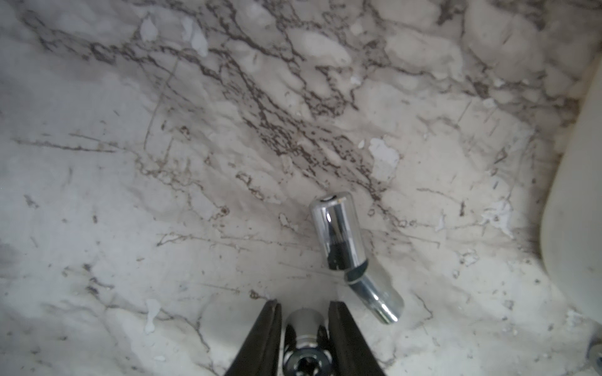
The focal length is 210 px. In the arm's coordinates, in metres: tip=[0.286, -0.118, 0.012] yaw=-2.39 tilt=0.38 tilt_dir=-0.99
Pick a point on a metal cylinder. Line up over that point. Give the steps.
Metal cylinder: pixel (306, 355)
Going straight down, the gripper lands at: (303, 311)
Offset right in the image ≈ -0.001 m
Offset up in the image ≈ -0.001 m
Image right, in the arm's axes = (cos(yaw), sin(yaw)) = (cos(-2.39), sin(-2.39)) = (-0.731, -0.683)
Image up, in the arm's axes = (-sin(yaw), cos(yaw)) = (0.683, -0.731)
Move = offset right · image right + offset up · image up = -0.001 · (-0.731, -0.683) + (-0.001) · (0.683, -0.731) = (0.000, 0.001) m
New position = tip + move = (0.286, -0.118) + (0.000, 0.001) = (0.286, -0.117) m
Distance to move = √(0.000² + 0.001²) = 0.001 m
Already lined up (within 0.02 m)? 0.001 < 0.02, so yes
